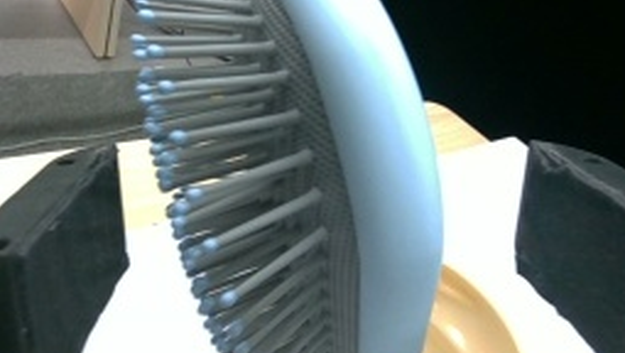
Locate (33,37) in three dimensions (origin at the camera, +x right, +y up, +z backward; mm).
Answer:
(-872, 430, -1575)

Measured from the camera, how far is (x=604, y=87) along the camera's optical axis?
1.05 metres

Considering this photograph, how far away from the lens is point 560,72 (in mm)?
1101

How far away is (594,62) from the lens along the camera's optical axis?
1.05 m

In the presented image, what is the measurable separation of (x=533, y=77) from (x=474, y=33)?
0.551 ft

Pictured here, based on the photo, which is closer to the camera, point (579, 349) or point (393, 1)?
point (579, 349)

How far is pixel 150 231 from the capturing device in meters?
0.30

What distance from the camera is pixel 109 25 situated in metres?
1.56

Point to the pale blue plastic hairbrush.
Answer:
(337, 197)

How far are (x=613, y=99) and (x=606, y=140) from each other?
0.08 m

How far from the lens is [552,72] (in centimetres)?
111.1

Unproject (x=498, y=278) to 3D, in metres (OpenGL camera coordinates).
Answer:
(0.128, -0.070, -0.382)

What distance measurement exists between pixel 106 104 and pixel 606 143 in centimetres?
130.3

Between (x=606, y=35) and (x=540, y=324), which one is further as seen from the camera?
(x=606, y=35)

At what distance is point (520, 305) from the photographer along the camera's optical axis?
14.47 inches

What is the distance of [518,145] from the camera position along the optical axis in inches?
21.80

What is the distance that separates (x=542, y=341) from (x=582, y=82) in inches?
34.46

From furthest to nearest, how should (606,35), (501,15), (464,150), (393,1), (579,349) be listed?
(393,1) > (501,15) > (606,35) > (464,150) > (579,349)
